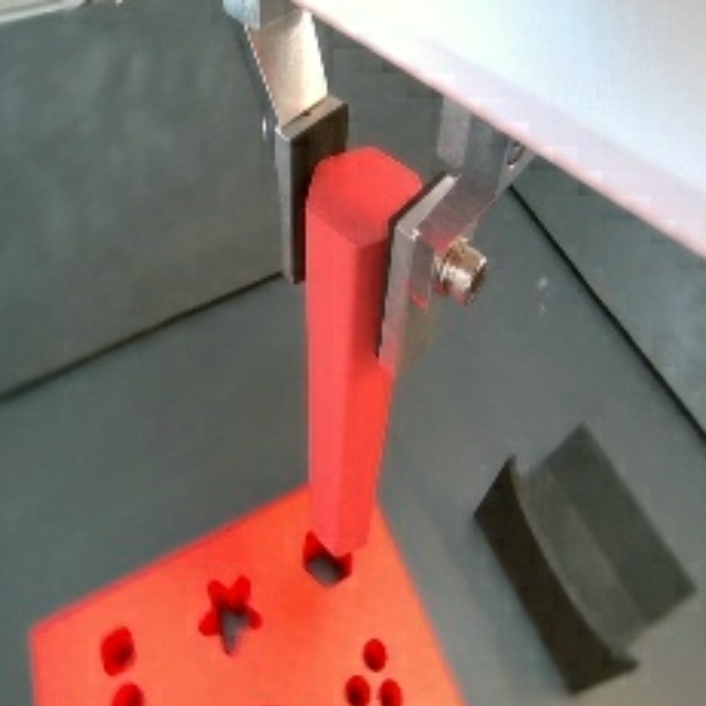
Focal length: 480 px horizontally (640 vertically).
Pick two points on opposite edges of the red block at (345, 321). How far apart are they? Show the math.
True size ≈ 15.9 cm
Opposite edges: (315, 532), (370, 151)
Size in pixels = √((370 − 315)² + (532 − 151)²) = 385 px
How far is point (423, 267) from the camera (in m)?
0.117
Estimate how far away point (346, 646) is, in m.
0.299
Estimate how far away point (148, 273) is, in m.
0.436
